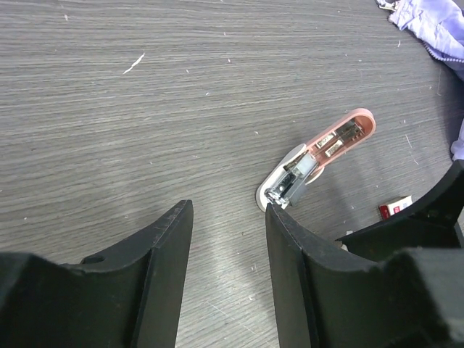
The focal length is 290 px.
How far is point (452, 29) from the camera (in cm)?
39.5
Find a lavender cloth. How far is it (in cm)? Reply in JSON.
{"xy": [435, 29], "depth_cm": 38.5}
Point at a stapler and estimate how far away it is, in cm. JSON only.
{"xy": [315, 159], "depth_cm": 24.4}
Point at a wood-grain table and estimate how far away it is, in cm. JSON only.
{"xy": [145, 109], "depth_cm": 21.6}
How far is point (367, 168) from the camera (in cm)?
29.7
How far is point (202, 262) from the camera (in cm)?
20.9
